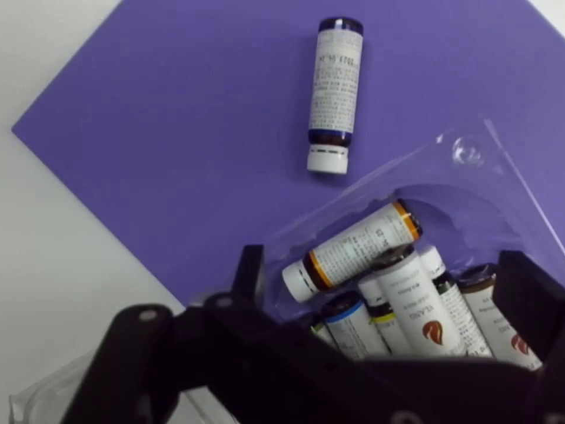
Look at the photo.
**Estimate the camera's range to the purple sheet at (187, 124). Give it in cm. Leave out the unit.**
25.7

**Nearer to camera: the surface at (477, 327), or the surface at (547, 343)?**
surface at (547, 343)

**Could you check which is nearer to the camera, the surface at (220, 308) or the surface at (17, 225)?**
surface at (220, 308)

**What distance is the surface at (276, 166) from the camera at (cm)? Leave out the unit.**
25.2

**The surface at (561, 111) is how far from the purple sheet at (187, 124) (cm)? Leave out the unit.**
21.0

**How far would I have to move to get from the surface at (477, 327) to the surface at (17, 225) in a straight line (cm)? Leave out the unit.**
27.8

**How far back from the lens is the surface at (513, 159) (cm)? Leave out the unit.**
23.5

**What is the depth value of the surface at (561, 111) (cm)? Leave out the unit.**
23.1

